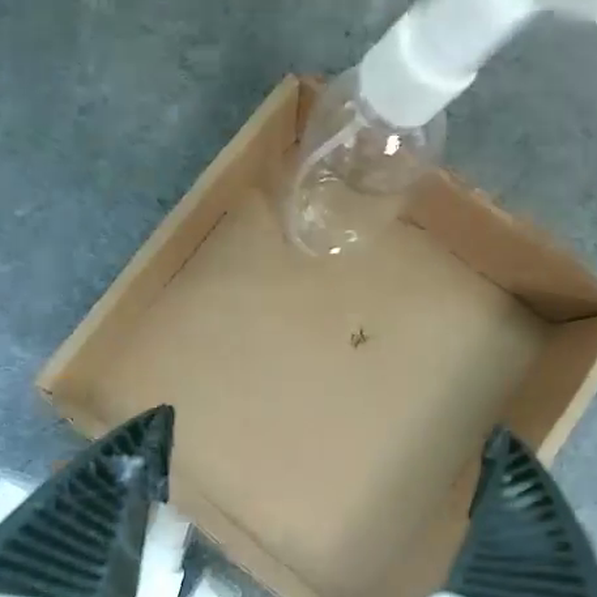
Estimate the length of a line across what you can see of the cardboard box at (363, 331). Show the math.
True span ≈ 15.3 cm
Edge pixels: (203, 529), (477, 192)
Span in the image = √((477 - 203)² + (529 - 192)²) = 434 px
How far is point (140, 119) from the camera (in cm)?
26.0
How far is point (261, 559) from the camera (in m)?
0.20
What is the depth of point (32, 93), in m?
0.26
